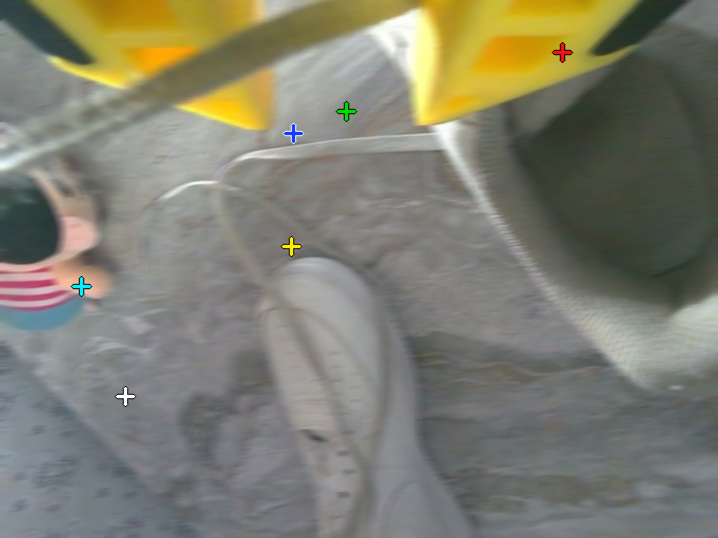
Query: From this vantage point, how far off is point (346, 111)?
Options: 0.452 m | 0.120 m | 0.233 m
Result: 0.233 m
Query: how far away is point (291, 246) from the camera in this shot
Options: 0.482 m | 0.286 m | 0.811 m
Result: 0.286 m
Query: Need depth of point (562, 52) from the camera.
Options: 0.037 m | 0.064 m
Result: 0.064 m
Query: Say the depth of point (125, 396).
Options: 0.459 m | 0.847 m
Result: 0.459 m
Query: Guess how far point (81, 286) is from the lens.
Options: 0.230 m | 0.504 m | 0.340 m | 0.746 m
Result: 0.340 m
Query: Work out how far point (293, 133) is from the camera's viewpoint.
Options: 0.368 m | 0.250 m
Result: 0.250 m
